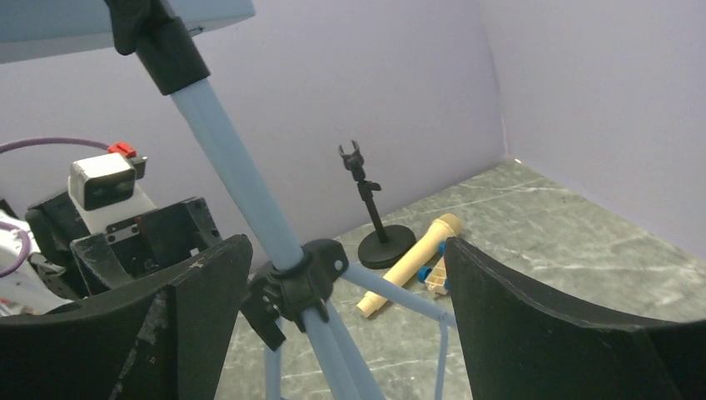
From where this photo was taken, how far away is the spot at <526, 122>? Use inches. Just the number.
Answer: 28.6
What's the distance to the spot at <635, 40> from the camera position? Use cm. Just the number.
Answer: 42.2
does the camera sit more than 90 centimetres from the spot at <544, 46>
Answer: No.
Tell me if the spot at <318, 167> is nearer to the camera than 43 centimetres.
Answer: No.
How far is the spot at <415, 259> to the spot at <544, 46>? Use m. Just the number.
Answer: 0.407
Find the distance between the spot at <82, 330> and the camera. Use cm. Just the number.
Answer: 6.0
